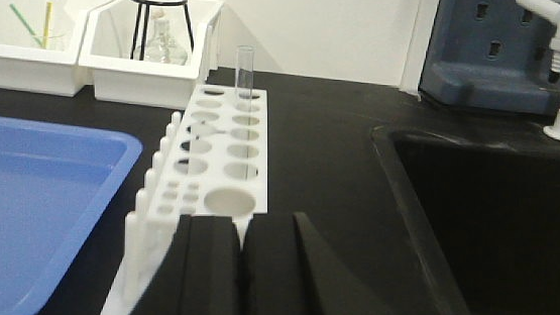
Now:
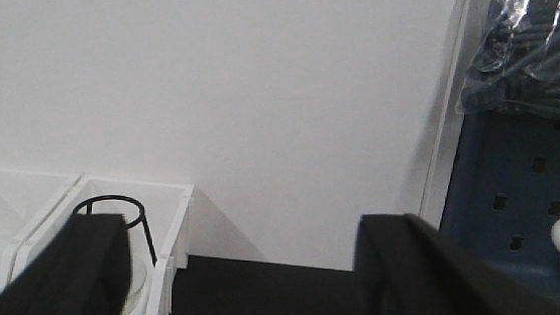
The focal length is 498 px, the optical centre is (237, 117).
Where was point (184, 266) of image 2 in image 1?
[215, 67]
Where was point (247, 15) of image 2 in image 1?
out of view
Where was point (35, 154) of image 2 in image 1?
out of view
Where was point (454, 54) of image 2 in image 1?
out of view
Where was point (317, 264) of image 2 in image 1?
[325, 75]
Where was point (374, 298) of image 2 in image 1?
on the gripper
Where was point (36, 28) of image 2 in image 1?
out of view
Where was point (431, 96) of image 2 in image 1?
out of view
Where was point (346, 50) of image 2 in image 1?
out of view
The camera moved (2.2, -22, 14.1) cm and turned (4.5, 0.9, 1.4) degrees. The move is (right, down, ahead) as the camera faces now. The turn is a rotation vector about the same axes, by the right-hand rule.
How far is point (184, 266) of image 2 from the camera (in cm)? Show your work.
Same point in image 1: (215, 67)
Lens distortion: small
With the camera's turn undone = (215, 67) rotated by (-4.5, -0.9, -1.4) degrees = (207, 107)
Disparity in y = 107 - 266 = -159 px
Pixels from centre = 107 - 117 = -10 px
Depth = (focal length * move down - pixels from centre * move ahead) / disparity = (498 * (-22) - (-10) * 14.1) / (-159) = (-10956 - (-141)) / (-159) = -10815 / (-159) = 68.0 cm
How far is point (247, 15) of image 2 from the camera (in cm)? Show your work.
Same point in image 1: out of view, so can't triangulate
Depth ~ 62.2 cm
